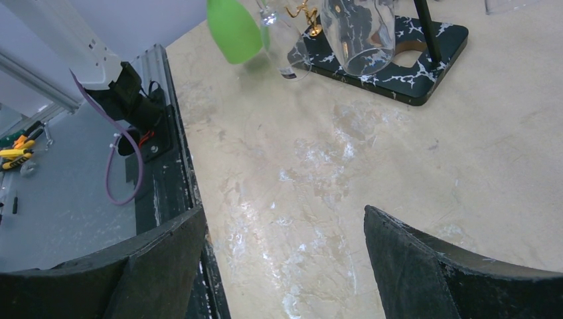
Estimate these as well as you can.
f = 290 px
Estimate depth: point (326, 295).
33.7 cm
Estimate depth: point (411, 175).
36.2 cm
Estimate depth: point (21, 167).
76.6 cm
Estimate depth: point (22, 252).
59.9 cm
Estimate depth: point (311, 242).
37.2 cm
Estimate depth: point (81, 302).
5.9 cm
